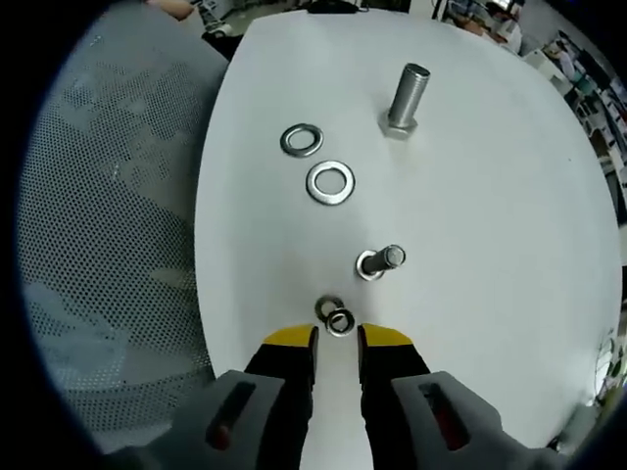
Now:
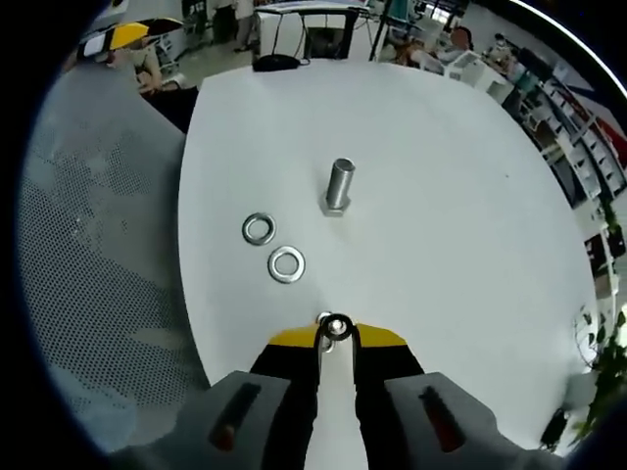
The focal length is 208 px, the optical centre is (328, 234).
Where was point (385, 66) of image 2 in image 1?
[448, 27]
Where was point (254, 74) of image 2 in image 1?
[308, 15]
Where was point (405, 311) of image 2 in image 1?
[467, 272]
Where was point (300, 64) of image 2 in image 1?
[358, 10]
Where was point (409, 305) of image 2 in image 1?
[473, 266]
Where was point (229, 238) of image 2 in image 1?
[265, 148]
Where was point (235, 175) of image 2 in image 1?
[281, 90]
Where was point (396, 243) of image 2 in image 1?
[465, 185]
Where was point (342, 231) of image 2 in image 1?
[404, 156]
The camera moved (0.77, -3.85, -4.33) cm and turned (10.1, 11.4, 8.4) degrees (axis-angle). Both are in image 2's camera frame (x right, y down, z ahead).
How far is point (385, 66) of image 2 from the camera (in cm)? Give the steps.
Same point in image 1: (448, 27)
Lens distortion: too large to triangulate
Depth by eye ≈ 45.9 cm
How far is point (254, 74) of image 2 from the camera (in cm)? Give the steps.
Same point in image 1: (308, 15)
Lens distortion: too large to triangulate
Depth by eye ≈ 35.3 cm
